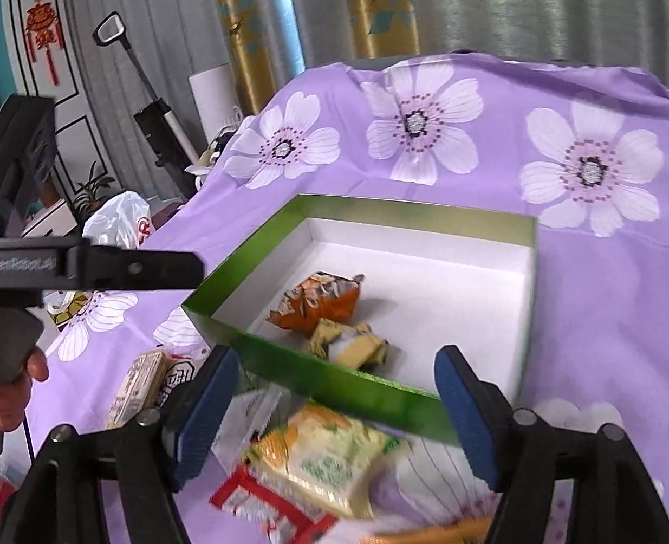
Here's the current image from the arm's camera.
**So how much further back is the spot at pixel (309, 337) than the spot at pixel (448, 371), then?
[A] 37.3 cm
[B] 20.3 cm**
B

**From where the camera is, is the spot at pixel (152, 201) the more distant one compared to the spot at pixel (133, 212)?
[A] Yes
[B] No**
A

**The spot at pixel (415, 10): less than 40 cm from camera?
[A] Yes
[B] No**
B

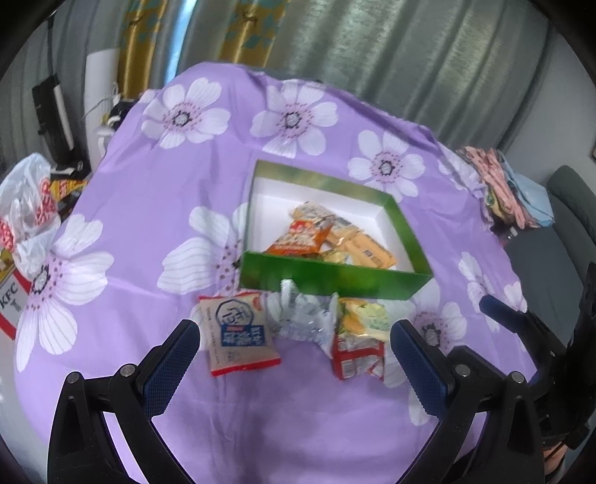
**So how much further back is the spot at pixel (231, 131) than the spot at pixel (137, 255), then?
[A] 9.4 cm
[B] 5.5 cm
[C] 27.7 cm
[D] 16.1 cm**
C

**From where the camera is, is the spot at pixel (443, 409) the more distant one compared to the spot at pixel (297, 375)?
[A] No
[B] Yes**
A

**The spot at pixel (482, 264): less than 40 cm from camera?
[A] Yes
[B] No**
B

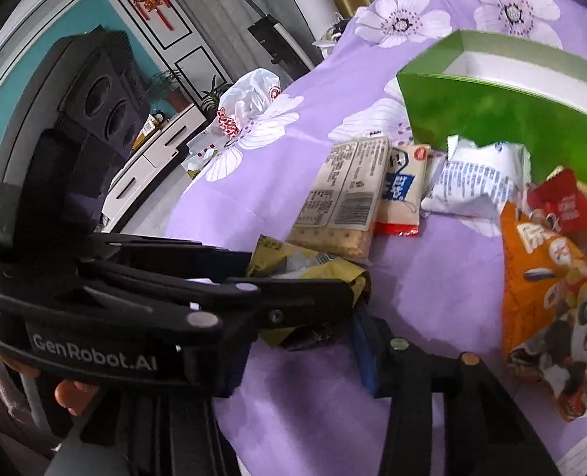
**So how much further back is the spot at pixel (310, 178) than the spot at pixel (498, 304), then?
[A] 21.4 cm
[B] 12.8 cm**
B

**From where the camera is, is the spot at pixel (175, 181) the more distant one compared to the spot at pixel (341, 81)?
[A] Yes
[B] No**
A

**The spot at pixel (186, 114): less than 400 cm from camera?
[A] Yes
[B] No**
A

